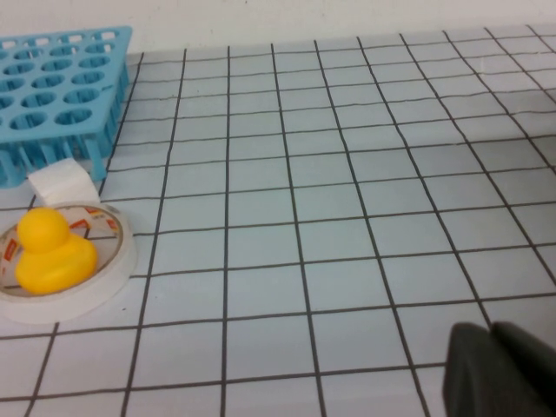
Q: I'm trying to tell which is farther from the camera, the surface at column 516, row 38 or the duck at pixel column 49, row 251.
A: The surface at column 516, row 38, I'd say.
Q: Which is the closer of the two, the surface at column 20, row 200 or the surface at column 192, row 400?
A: The surface at column 192, row 400, by the look of it.
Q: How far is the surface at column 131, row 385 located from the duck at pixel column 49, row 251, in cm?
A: Around 9.2 centimeters.
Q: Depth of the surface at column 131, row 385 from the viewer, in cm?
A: Maybe 26.4 centimeters.
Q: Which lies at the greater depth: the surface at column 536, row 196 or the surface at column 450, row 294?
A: It's the surface at column 536, row 196.
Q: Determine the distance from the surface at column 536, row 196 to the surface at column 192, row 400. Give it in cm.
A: Around 26.5 centimeters.
